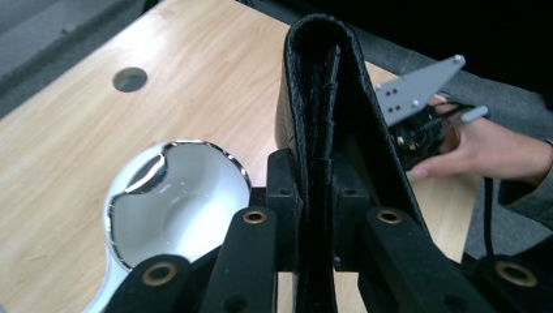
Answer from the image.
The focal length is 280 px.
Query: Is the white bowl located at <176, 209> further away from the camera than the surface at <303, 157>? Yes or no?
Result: Yes
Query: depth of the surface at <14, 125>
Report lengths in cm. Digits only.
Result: 37.0
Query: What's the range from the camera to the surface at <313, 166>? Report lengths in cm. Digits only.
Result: 8.9
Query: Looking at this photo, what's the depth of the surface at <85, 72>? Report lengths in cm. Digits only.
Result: 42.0
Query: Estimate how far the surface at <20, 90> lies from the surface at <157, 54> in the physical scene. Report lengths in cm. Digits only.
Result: 102.3
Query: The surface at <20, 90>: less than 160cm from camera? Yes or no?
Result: Yes
